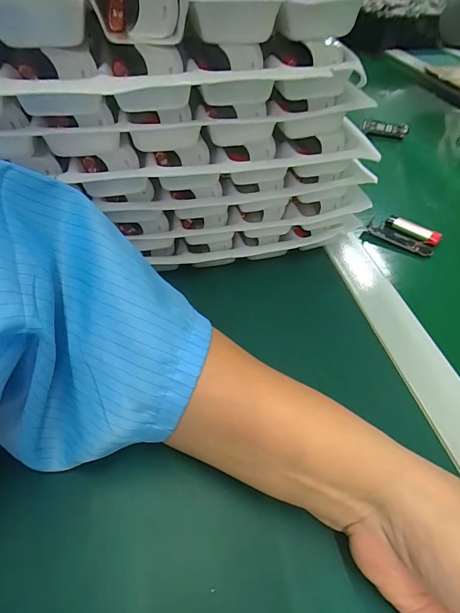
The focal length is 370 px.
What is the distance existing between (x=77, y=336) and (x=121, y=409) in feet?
0.144

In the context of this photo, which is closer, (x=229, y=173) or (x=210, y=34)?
(x=210, y=34)

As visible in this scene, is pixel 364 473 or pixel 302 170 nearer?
pixel 364 473

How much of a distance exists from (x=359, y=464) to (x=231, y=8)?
224 millimetres

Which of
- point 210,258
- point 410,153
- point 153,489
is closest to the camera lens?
point 153,489

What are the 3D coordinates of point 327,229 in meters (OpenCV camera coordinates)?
(0.087, -0.069, 0.332)

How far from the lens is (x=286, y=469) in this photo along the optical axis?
173 millimetres

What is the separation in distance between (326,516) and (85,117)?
0.801 feet

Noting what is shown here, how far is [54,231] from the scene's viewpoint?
0.199 metres

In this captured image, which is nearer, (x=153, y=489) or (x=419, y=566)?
(x=419, y=566)

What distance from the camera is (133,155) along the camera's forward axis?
0.246 m

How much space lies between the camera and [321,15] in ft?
0.647

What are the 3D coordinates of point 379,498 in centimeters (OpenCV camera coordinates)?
(6.2, 7.9, 15.5)

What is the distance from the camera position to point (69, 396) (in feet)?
0.656

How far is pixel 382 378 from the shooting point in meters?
0.387

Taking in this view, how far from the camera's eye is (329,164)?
268mm

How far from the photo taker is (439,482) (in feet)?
0.493

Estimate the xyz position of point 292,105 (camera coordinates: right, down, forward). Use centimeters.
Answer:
(3.9, -12.6, 23.3)

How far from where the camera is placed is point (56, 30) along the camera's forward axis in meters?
0.183

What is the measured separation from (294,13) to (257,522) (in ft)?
0.872

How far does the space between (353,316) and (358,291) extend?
26 mm

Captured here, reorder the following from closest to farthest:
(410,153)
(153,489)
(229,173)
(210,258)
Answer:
(153,489) → (229,173) → (210,258) → (410,153)

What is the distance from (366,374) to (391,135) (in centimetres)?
38.6
